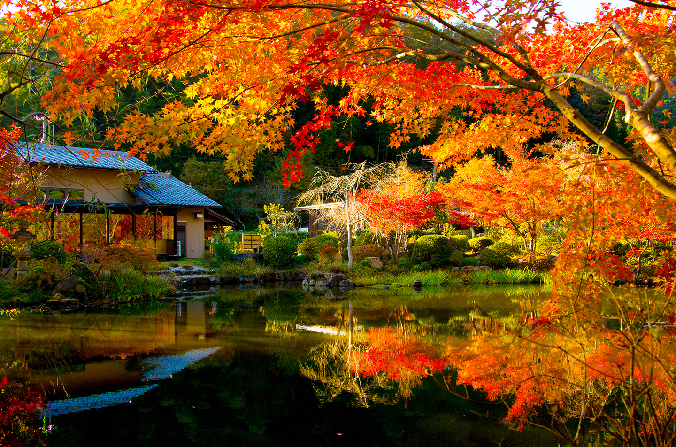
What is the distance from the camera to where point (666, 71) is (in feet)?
15.1

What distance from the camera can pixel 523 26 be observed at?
10.3ft

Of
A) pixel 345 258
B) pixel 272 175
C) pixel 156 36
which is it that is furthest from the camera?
pixel 272 175

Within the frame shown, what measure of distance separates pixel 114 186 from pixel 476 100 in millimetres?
16459

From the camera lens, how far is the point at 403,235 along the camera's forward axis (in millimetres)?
16016

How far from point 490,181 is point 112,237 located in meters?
13.1

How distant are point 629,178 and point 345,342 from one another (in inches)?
162

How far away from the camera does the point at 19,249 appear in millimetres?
9320

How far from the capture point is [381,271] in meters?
15.2

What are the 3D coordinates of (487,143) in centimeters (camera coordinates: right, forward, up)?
(190, 585, 102)

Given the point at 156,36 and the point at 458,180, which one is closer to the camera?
the point at 156,36

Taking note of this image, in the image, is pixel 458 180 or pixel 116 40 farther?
pixel 458 180

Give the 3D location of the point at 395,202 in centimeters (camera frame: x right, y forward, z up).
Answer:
(178, 1416, 66)

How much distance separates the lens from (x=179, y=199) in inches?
750

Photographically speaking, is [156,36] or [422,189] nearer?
[156,36]

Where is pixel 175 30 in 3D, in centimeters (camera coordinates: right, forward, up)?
(-130, 367, 154)

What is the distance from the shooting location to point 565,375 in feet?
14.9

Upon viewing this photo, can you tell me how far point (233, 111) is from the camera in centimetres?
448

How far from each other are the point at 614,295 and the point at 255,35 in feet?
11.5

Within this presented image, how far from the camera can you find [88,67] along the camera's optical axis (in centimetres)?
359

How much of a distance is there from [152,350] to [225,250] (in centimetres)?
1125

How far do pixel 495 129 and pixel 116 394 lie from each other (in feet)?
16.9

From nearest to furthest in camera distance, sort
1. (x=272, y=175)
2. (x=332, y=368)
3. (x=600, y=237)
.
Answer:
(x=600, y=237), (x=332, y=368), (x=272, y=175)
